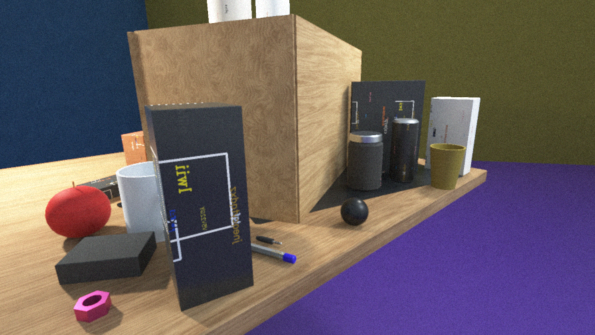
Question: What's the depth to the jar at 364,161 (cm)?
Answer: The distance between the lens and the jar at 364,161 is 57.2 centimeters.

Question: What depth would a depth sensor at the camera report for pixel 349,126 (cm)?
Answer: The distance from the camera to pixel 349,126 comes out to 77.2 centimeters.

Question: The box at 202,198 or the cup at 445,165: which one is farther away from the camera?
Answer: Looking at the box at 202,198 and the cup at 445,165, the one further back is the cup.

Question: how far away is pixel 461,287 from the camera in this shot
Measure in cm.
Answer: In camera coordinates, pixel 461,287 has a depth of 137.2 centimeters.

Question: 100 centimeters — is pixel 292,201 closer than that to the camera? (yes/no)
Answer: yes

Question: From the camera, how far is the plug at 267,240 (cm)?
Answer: The depth of the plug at 267,240 is 40.5 centimeters.

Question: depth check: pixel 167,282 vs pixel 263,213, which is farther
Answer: Of the two, pixel 167,282 and pixel 263,213, the farther is pixel 263,213.

